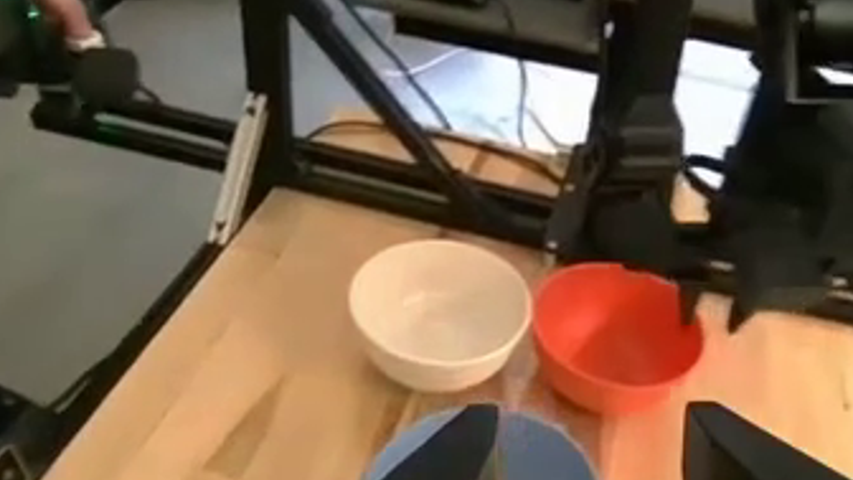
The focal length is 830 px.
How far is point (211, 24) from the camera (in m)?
2.915
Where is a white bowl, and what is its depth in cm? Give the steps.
Location: (437, 293)
Edge pixels: (351, 316), (529, 316)
Span in pixels = 529 - 351 = 178 px
True span: about 14.8 cm
Depth = focal length * true span / span in pixels = 830 * 14.8 / 178 = 69.0 cm
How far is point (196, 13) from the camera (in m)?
2.949
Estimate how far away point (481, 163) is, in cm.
97.8
